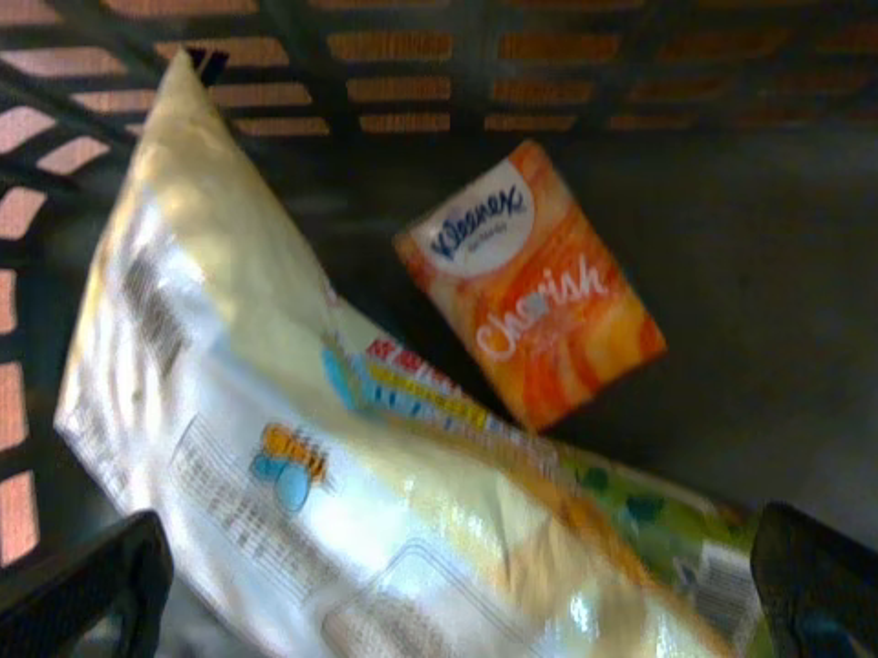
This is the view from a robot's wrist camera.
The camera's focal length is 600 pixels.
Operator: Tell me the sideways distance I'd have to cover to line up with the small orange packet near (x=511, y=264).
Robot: Approximately 0.5 inches to the right.
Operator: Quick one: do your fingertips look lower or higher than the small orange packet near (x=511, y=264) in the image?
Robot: The fingertips are lower in the image.
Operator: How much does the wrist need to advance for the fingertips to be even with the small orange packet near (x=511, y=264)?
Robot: That'd be 3.9 inches.
